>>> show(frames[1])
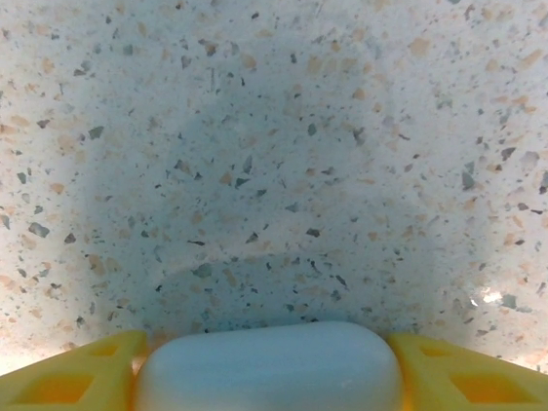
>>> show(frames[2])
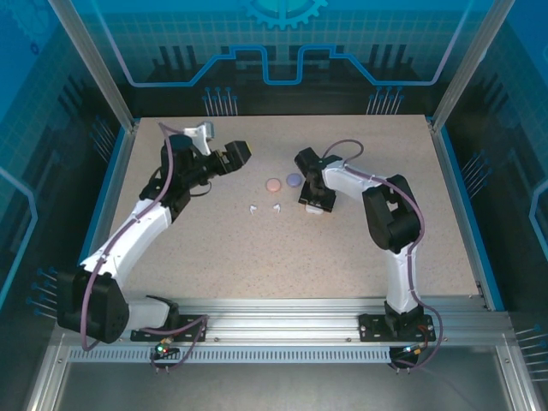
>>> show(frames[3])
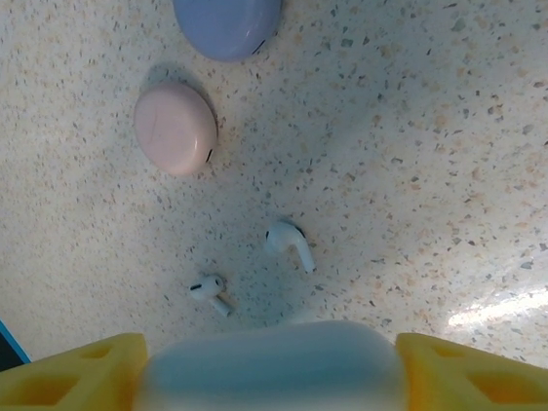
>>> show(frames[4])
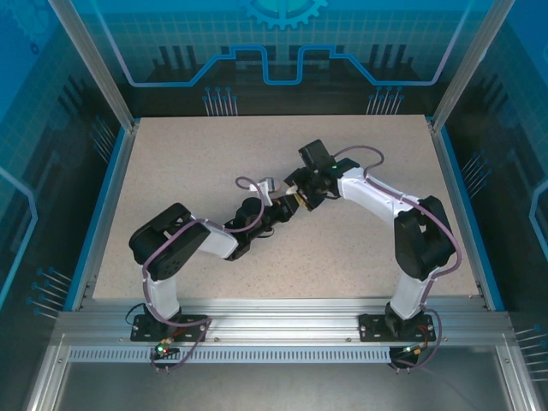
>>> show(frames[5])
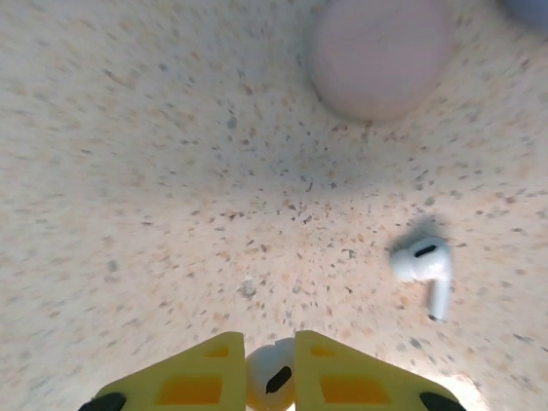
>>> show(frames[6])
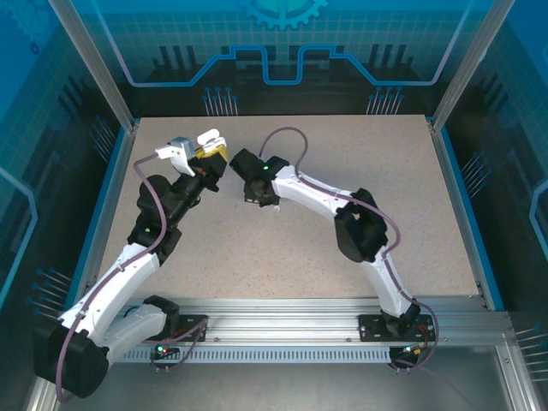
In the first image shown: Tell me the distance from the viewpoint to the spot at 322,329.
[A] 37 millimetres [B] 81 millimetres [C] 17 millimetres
[B]
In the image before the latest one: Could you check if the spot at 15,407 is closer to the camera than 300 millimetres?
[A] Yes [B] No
[A]
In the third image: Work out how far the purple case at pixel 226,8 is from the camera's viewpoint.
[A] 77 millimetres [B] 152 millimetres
[B]
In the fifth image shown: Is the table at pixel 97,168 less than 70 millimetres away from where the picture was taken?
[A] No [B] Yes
[A]
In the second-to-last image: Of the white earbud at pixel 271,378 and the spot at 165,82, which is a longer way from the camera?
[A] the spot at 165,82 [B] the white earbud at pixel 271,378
[A]
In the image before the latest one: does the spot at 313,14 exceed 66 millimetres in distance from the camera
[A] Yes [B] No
[A]
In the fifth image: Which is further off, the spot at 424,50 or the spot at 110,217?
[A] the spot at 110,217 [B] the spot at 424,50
[A]
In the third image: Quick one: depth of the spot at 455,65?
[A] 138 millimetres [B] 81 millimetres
[A]
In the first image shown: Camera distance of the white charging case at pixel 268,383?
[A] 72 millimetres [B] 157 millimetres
[A]
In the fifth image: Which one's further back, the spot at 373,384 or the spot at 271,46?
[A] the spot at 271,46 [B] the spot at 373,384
[A]
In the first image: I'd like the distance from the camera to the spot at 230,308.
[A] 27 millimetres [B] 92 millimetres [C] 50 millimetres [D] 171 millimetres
[B]
